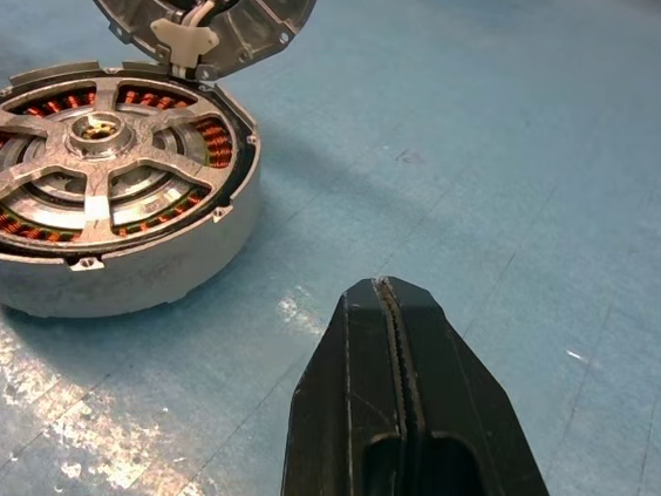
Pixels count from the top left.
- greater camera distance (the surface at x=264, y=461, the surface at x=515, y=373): The surface at x=515, y=373
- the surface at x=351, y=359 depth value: 2.8 inches
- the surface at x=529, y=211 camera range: 7.9 inches
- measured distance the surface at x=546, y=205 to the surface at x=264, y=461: 6.4 inches
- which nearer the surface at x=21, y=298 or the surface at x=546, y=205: The surface at x=21, y=298
